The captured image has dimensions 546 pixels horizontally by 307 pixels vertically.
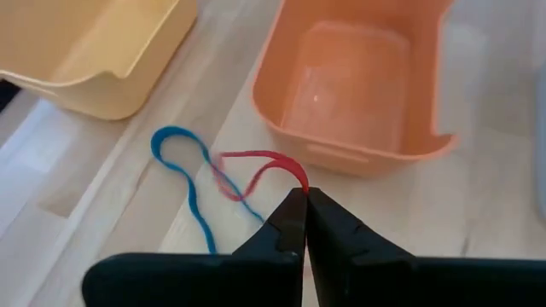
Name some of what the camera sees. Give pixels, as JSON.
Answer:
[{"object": "red-pink band", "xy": [264, 160]}, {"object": "blue band", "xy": [189, 181]}]

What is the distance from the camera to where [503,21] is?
1.031 ft

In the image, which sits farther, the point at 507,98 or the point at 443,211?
the point at 507,98

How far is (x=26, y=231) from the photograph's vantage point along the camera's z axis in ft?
0.80

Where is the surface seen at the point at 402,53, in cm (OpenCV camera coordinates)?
(13.7, -11.2, 29.8)

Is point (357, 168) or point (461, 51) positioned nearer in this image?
point (357, 168)

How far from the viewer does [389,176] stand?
9.80 inches

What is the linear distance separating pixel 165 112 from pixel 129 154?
0.06 meters

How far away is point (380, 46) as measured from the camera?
0.30m

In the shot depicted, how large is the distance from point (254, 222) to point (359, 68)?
0.19 m

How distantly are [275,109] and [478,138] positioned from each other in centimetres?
19.4

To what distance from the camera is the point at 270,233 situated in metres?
0.07

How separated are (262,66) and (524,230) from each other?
253 millimetres

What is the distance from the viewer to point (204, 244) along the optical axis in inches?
9.19

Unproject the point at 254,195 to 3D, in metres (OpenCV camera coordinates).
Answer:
(-0.019, 0.035, 0.248)

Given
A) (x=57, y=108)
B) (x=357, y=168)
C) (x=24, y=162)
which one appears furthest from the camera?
(x=57, y=108)

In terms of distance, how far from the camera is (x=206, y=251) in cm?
23.1

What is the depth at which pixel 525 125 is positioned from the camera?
0.26 meters
